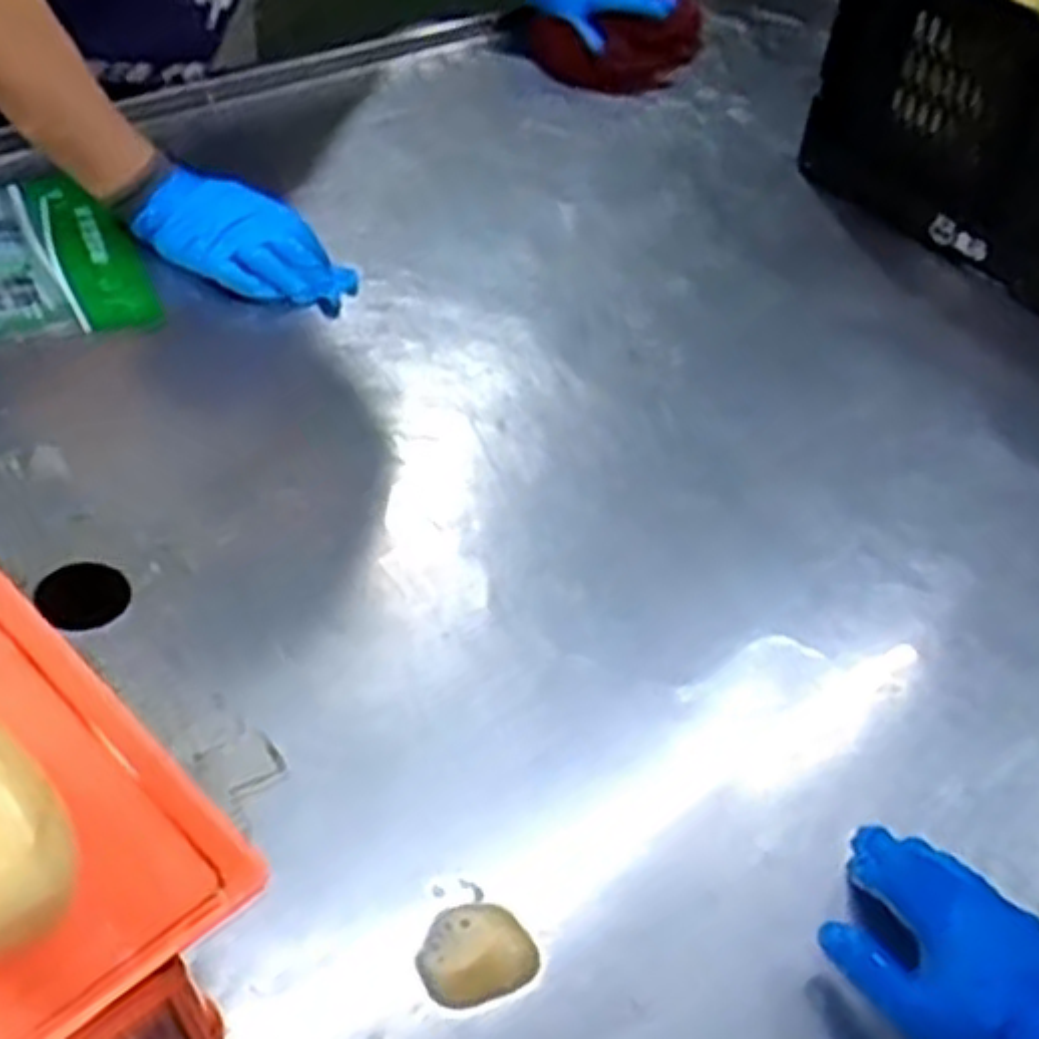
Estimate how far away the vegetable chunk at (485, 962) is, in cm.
64.2
